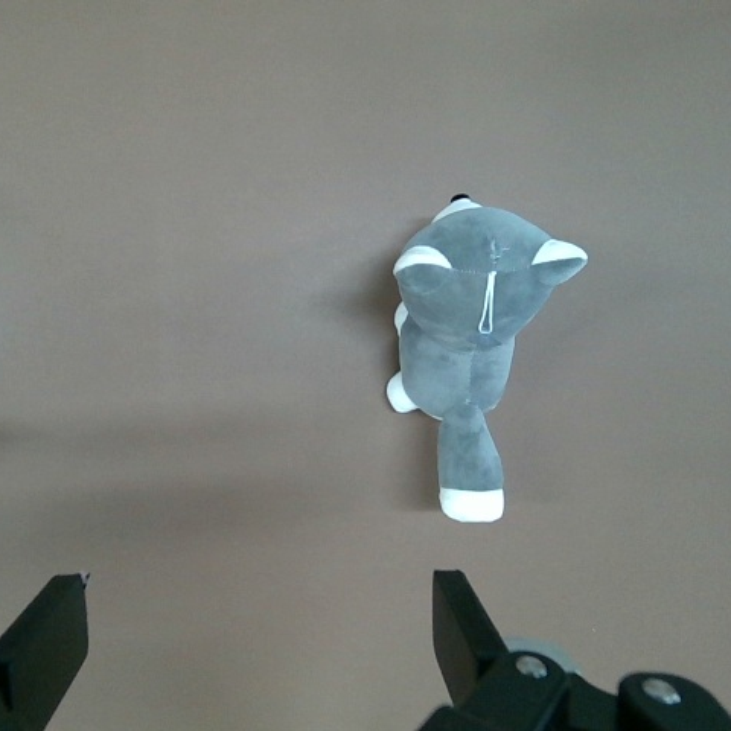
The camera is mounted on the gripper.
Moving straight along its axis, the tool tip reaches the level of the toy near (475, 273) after 27.4 centimetres.
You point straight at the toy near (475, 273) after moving 14.1 centimetres right and 9.7 centimetres up.
